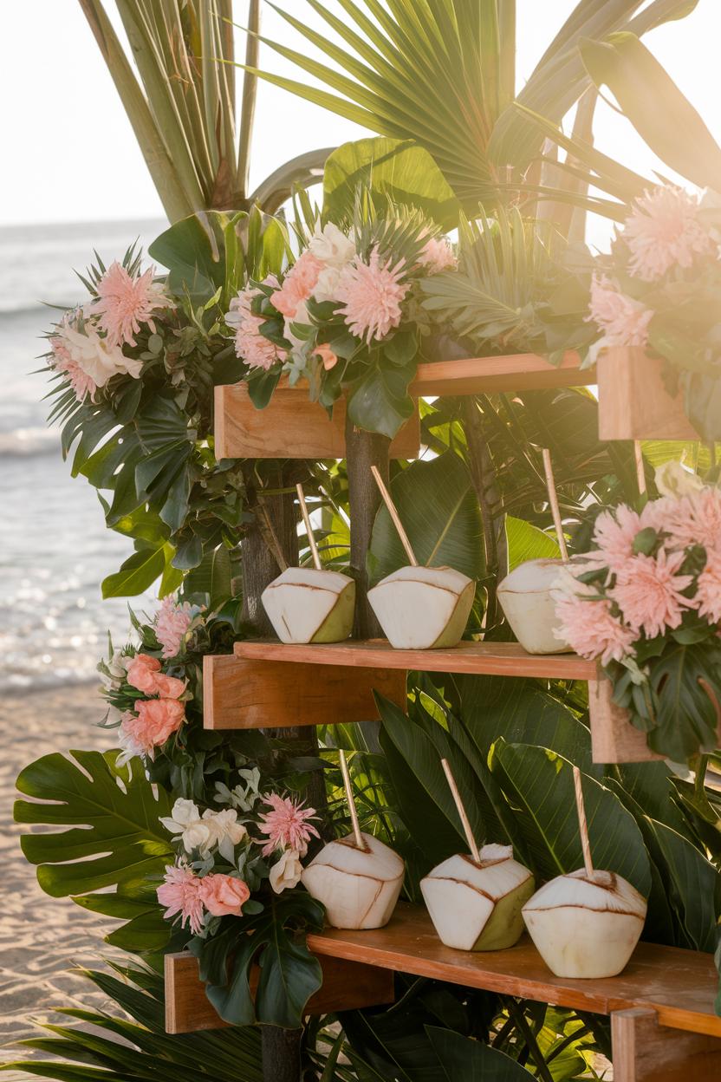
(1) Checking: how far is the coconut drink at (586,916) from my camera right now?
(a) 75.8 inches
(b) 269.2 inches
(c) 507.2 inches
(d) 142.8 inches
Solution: a
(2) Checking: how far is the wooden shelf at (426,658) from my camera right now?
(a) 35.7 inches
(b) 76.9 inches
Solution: b
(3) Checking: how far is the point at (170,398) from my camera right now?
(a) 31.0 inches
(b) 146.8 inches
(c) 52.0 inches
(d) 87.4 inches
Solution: d
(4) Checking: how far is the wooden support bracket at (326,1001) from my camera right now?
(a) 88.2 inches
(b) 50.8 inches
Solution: a
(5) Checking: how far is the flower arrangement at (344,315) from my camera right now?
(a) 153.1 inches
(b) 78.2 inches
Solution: b
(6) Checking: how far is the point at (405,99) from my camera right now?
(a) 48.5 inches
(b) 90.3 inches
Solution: b
